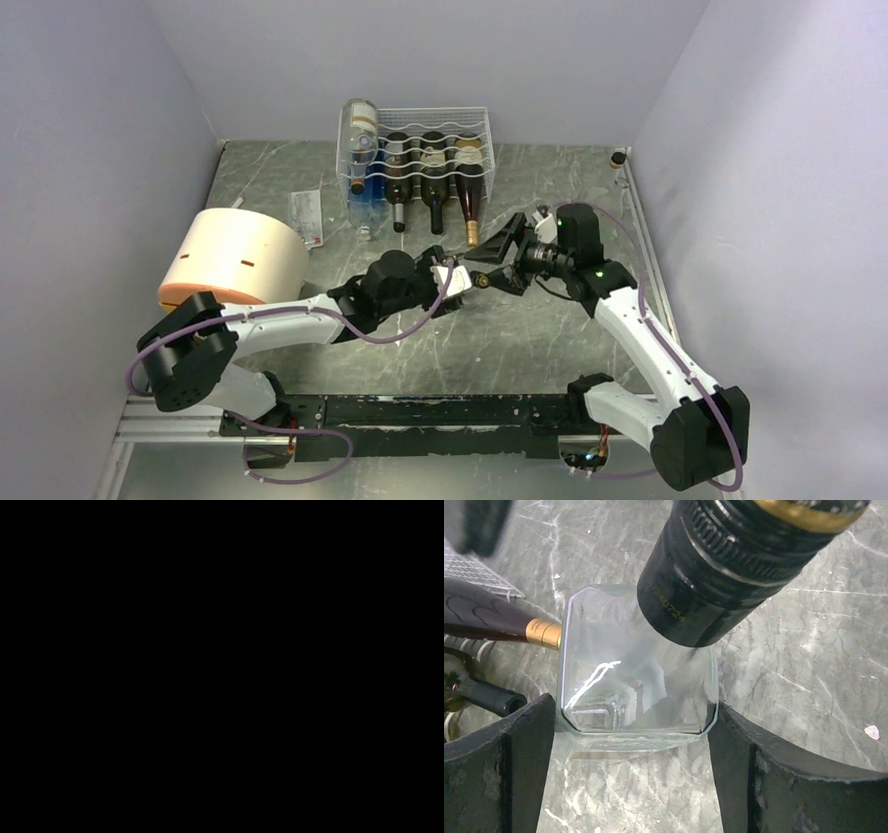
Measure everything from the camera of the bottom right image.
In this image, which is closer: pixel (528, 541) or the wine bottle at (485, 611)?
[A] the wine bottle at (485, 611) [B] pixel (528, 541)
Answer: A
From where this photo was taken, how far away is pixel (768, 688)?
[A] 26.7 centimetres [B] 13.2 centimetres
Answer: A
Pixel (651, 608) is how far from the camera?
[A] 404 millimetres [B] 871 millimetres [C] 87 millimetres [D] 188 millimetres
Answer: C
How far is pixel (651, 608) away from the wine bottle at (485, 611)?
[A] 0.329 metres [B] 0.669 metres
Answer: A
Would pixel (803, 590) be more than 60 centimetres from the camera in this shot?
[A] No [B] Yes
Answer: A
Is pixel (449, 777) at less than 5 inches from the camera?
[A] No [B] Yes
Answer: B
